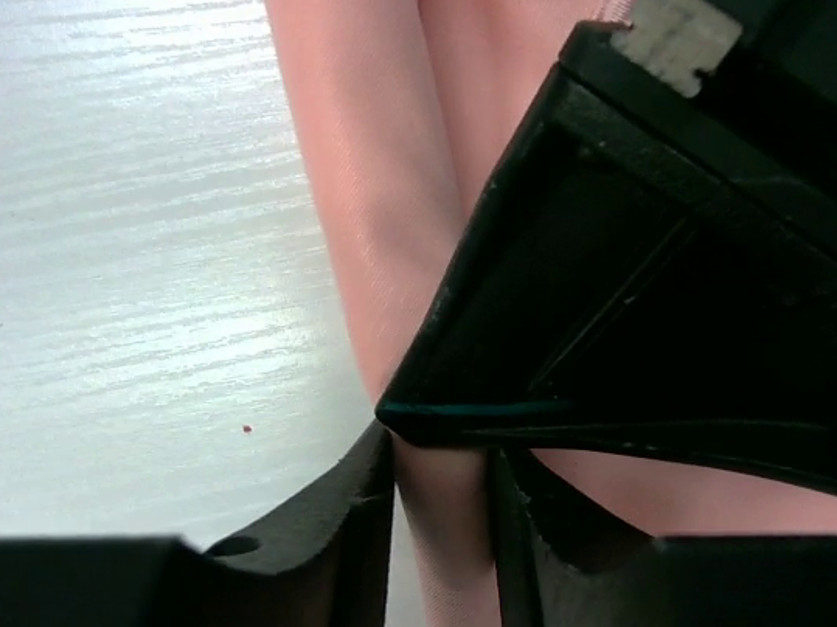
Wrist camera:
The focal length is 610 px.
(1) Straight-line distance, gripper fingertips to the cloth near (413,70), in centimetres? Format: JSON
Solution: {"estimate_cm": 8.1}
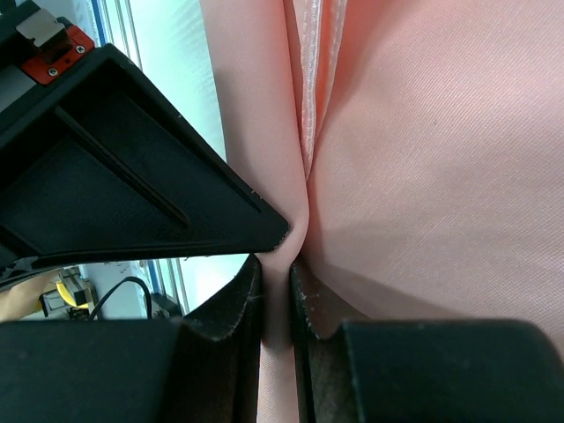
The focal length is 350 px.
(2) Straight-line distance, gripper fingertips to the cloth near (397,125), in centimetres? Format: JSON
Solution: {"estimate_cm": 7.6}
